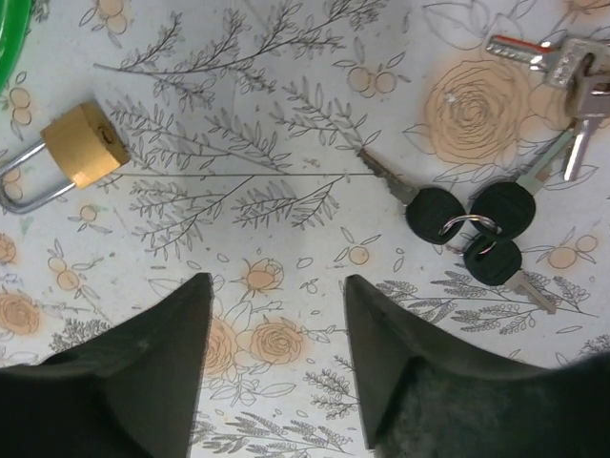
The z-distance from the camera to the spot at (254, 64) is 16.8 centimeters.
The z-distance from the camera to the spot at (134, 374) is 7.2 centimeters.
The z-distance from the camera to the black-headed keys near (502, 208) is 17.3 centimeters.
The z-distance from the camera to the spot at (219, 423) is 23.6 centimeters.
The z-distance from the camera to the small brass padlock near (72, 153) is 17.0 centimeters.
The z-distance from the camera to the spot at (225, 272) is 20.2 centimeters.
